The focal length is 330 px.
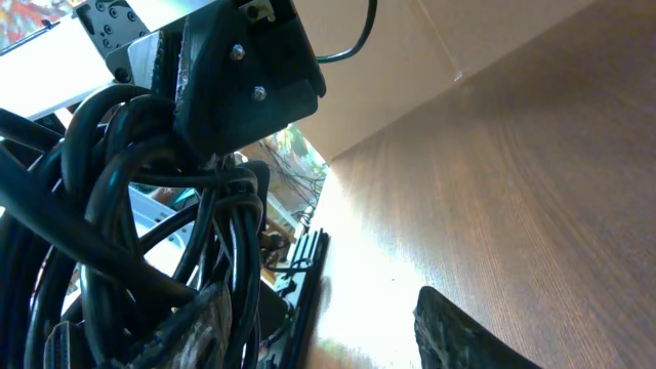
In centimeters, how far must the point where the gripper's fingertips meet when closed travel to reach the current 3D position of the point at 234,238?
6.4

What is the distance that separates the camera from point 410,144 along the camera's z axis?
0.689 m

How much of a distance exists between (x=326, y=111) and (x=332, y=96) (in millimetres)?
42

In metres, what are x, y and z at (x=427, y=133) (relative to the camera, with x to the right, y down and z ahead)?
(0.208, -0.100, 0.675)

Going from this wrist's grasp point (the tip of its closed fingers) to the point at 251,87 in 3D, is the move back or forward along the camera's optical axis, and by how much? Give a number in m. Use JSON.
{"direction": "forward", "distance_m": 0.068}

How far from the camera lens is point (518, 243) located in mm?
347

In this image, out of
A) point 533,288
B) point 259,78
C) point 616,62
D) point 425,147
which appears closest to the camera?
point 259,78

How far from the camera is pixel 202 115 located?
0.123 metres

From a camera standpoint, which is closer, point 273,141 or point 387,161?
point 387,161

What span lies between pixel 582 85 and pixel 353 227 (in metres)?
0.405

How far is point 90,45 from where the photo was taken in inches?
9.85

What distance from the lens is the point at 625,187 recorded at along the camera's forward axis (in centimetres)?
31.8

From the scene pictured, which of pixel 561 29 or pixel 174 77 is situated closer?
pixel 174 77

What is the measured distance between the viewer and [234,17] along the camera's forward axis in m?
0.151

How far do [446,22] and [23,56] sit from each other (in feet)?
2.334

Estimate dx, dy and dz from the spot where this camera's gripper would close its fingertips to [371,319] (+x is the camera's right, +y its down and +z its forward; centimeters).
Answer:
(5.5, 12.7, 30.0)

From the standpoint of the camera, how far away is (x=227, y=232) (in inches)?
5.72

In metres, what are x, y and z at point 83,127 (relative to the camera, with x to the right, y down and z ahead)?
(-0.070, -0.016, 0.096)

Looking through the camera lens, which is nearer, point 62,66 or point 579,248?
point 62,66

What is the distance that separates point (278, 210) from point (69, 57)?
7.961 feet

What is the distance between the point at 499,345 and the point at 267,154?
2.649 meters

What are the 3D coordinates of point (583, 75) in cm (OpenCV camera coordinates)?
(38.7, -16.2, 49.4)

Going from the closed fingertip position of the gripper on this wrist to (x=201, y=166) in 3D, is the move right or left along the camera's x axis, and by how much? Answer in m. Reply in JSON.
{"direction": "left", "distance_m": 0.046}

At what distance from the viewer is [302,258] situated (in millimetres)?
552

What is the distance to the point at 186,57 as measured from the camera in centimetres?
13.2

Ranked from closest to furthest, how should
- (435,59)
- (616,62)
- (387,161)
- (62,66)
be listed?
(62,66) < (616,62) < (387,161) < (435,59)

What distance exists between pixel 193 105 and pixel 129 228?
49 mm
